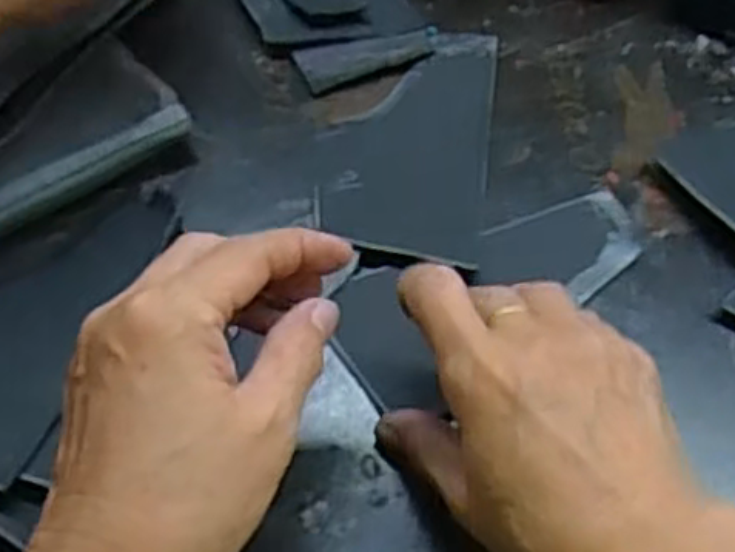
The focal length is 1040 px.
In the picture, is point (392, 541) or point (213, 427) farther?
point (392, 541)

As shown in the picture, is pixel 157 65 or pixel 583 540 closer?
pixel 583 540

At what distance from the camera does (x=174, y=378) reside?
29.8 cm

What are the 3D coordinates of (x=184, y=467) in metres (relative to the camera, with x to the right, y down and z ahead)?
(-0.050, 0.053, 0.289)

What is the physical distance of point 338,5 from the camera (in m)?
0.538

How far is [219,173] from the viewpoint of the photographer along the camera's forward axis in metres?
0.486

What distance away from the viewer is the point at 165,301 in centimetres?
30.8

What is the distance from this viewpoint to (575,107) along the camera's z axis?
51.1 centimetres

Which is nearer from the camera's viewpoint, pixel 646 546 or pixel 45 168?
pixel 646 546

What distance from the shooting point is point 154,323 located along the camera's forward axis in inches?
11.96

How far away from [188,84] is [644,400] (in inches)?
11.37

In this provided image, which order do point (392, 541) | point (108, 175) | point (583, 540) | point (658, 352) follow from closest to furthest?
point (583, 540), point (392, 541), point (658, 352), point (108, 175)

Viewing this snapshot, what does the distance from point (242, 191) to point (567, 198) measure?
14.9 centimetres

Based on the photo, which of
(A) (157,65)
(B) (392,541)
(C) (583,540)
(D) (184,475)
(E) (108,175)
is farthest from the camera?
(A) (157,65)

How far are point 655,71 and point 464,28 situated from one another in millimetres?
102

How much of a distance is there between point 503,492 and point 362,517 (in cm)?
7.9

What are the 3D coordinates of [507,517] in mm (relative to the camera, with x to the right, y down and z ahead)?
(45, 77, 329)

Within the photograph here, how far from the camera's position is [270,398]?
12.32 inches

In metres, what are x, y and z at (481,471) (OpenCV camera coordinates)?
(0.037, 0.063, 0.336)

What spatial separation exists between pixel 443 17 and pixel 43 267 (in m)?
0.244

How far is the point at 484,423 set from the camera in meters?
0.334

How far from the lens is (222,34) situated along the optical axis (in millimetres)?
539

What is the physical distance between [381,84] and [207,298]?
23.5cm
